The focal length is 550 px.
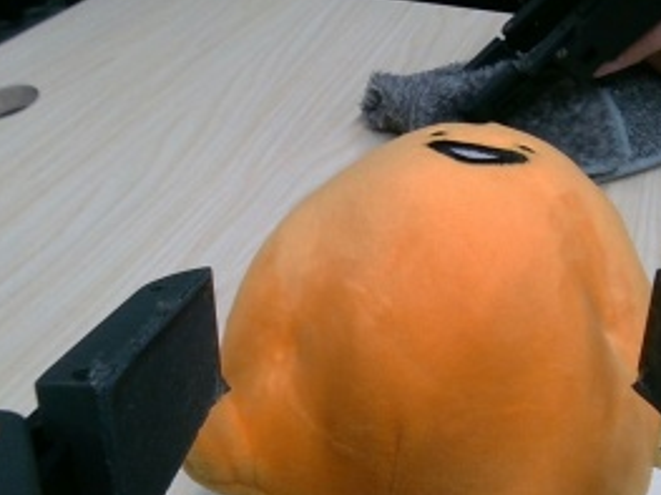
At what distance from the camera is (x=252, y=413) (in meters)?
0.099

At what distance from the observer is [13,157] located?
0.369 meters

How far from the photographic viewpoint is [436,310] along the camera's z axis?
8.6cm

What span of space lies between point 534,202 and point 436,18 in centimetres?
40.0

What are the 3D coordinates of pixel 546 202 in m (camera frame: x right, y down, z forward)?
(0.039, -0.008, 0.096)

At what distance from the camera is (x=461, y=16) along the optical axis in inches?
17.58

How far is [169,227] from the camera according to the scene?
0.303 m

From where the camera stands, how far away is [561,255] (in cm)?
9.1

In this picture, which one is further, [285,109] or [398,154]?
[285,109]

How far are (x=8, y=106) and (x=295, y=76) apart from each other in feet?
0.681

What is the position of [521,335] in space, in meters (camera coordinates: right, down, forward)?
(0.031, 0.014, 0.085)

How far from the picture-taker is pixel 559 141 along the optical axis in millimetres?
290

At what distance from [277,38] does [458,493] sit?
0.423 m

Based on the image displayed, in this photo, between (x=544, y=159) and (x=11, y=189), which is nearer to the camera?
(x=544, y=159)

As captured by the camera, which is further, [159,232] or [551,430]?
[159,232]

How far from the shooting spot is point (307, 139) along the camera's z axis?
34.5 cm

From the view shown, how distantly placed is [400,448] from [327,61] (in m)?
0.369
